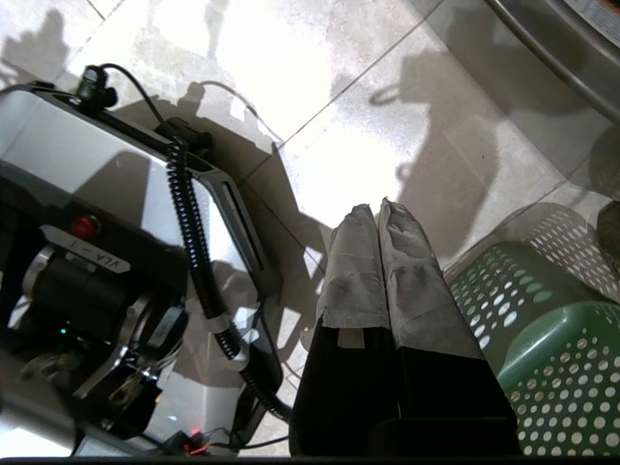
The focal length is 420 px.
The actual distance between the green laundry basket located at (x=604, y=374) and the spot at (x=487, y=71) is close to 464 mm.
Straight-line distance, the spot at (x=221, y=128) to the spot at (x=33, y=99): 280 mm.
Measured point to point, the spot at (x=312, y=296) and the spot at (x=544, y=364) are 420 mm apart.
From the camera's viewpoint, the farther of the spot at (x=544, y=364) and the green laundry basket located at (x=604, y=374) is the spot at (x=544, y=364).
